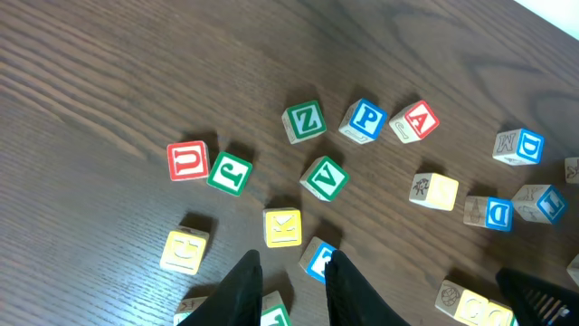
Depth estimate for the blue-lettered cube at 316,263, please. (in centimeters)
25.5

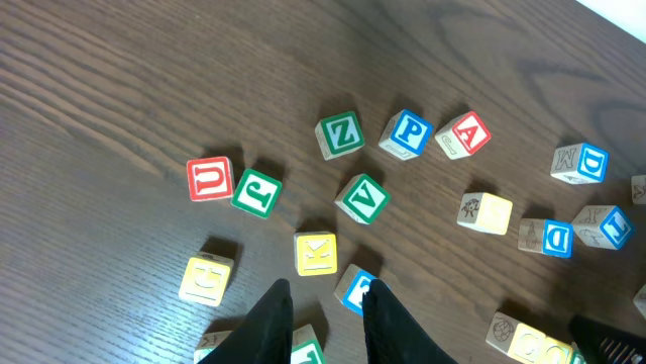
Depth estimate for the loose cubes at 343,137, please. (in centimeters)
26.2

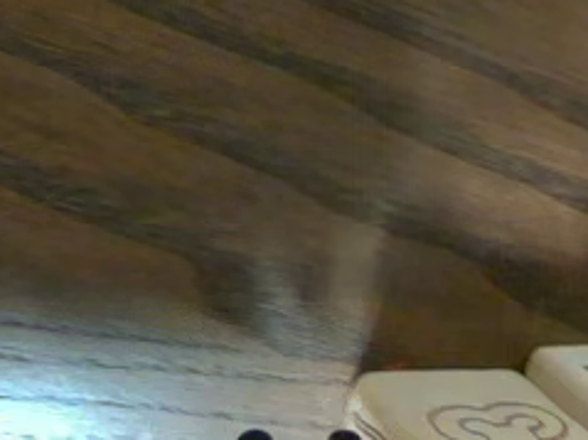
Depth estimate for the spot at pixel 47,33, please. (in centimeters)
9.4

